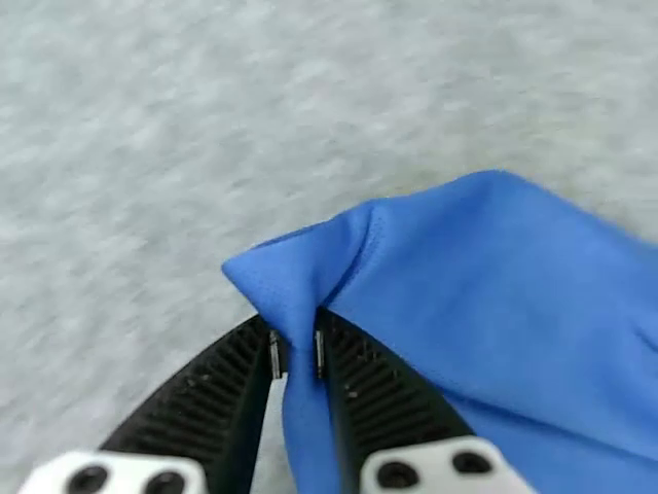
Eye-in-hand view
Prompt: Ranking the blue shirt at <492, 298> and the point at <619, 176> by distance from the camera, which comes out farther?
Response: The point at <619, 176>

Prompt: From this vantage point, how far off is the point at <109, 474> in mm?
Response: 71mm

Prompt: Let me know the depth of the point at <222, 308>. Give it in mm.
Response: 201mm

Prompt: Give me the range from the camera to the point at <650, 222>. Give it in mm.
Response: 240mm

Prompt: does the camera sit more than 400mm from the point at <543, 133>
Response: Nope

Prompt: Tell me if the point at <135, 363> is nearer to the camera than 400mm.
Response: Yep

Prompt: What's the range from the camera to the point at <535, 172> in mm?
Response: 228mm

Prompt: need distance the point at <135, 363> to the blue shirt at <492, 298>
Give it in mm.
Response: 144mm

